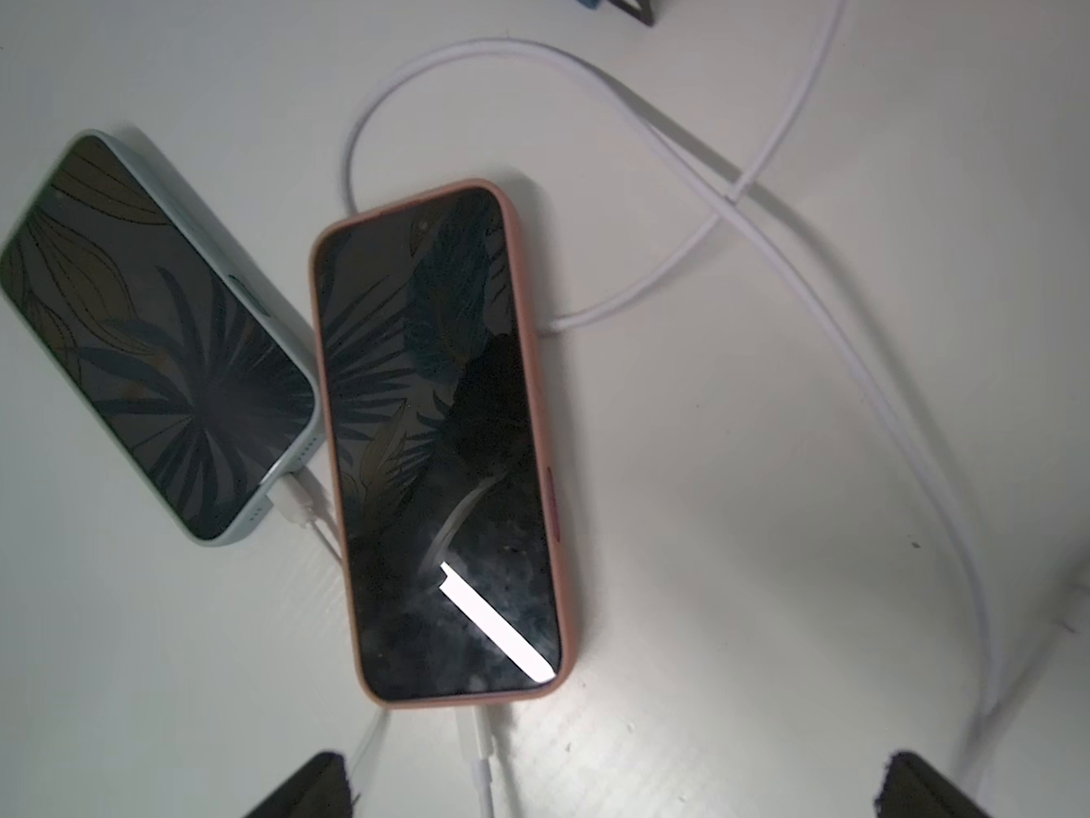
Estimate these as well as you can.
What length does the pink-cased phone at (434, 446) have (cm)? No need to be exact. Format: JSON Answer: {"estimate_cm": 15}
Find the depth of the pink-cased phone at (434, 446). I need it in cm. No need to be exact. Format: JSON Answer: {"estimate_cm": 17}
